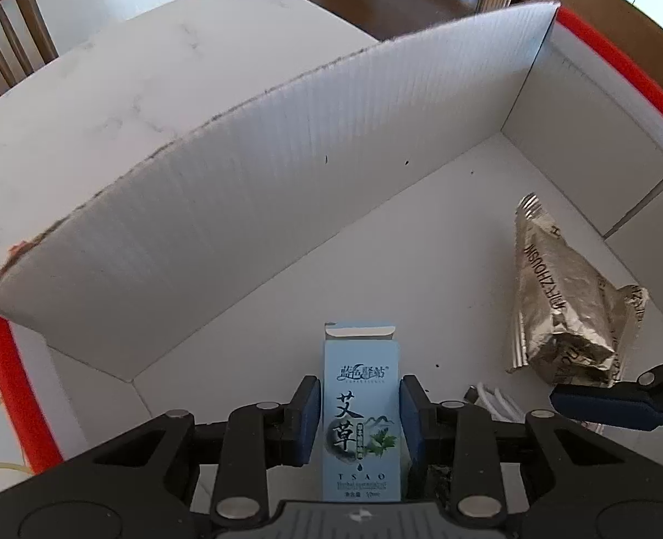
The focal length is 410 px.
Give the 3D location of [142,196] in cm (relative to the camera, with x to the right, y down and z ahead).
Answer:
(-5.4, -2.1, 10.8)

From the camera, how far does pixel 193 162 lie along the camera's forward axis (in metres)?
0.114

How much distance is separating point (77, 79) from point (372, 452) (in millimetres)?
364

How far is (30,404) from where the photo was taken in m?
0.082

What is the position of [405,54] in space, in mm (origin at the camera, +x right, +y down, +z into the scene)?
(26, -79, 135)

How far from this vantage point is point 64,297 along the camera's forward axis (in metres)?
0.109

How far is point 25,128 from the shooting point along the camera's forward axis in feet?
0.856

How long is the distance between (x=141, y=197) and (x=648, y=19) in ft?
1.863

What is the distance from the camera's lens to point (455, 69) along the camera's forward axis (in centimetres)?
16.0

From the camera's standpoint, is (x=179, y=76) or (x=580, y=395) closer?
(x=580, y=395)

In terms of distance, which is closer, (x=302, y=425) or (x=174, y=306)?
(x=302, y=425)

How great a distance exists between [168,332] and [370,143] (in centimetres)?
12.1

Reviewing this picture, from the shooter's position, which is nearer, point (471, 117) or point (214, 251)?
point (214, 251)

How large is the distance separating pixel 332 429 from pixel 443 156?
0.163 metres

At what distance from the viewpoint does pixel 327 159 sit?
158 mm

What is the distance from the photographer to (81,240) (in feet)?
0.333

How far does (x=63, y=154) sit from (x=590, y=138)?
13.64 inches

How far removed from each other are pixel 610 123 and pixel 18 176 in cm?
39.1

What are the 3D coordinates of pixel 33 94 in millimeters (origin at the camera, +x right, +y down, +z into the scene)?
(-275, -162, 278)

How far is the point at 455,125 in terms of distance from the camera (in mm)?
204

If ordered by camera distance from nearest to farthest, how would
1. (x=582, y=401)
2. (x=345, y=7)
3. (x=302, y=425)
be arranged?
(x=302, y=425)
(x=582, y=401)
(x=345, y=7)

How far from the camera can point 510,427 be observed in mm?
91

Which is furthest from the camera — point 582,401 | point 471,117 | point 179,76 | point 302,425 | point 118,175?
point 179,76
